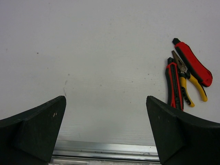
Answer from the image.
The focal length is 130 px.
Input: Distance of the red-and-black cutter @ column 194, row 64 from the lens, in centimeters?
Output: 35.9 cm.
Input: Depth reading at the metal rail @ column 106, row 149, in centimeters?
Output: 33.0 cm.
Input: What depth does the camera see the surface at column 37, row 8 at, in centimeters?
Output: 38.8 cm.
